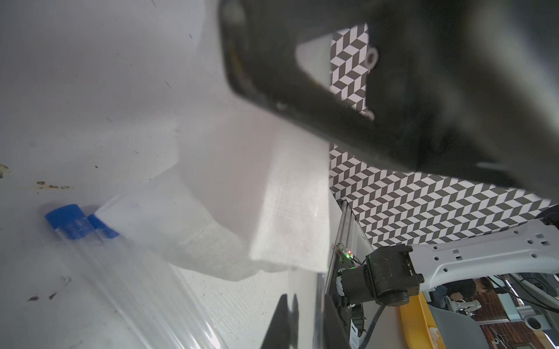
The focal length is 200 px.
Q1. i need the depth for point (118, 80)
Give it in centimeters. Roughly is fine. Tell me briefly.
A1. Close to 19 cm.

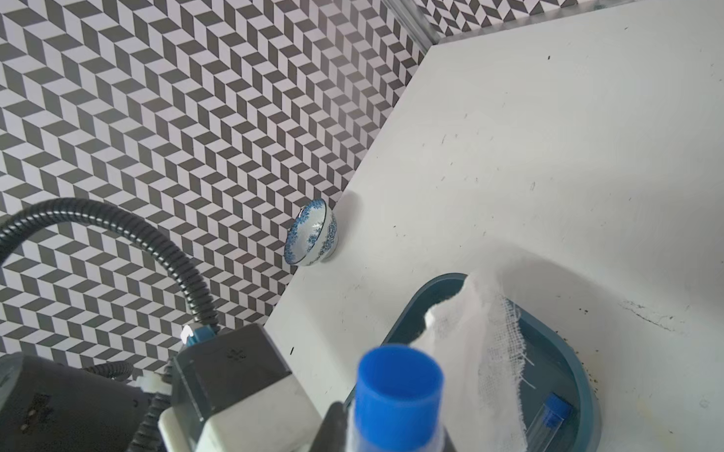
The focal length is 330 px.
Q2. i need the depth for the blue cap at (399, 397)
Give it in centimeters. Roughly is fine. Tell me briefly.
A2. Close to 6 cm.

